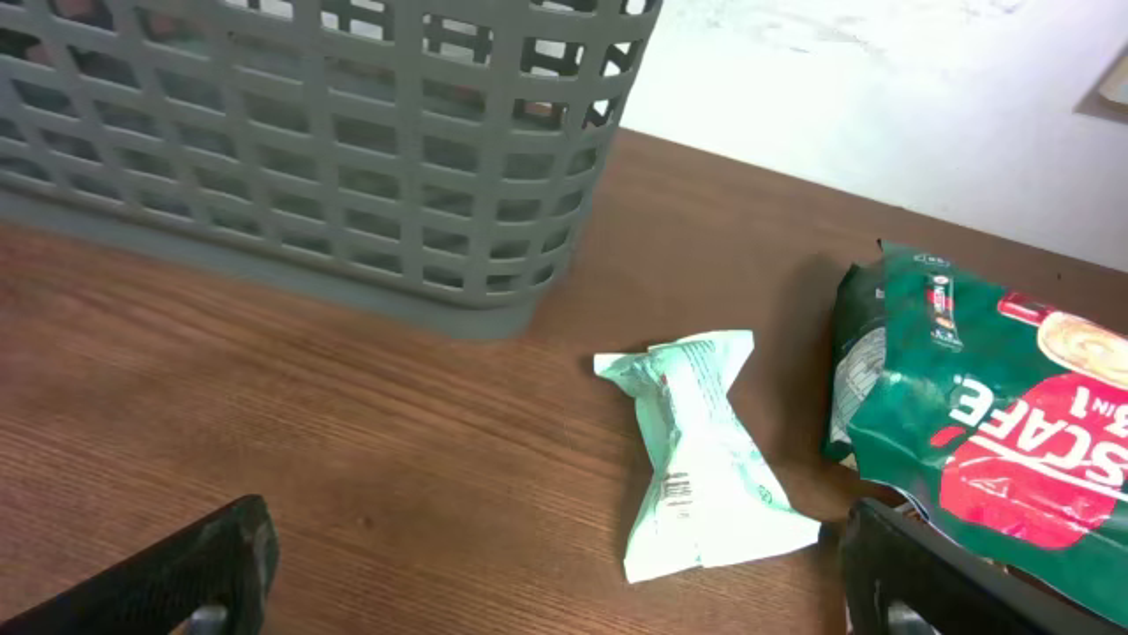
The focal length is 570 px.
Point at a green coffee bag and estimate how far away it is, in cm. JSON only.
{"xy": [987, 415], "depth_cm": 26.6}
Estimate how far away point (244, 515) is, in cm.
8.6
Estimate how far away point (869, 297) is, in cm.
33.8
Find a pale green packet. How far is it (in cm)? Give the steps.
Pixel: (700, 454)
Edge pixels: (683, 340), (724, 565)
Apparent size = √((724 − 683)² + (565 − 340)²) = 229 px
Actual size ≈ 10.3 cm
Distance from the camera = focal length × actual size / apparent size = 570 × 10.3 / 229 = 25.6 cm
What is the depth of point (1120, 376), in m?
0.273
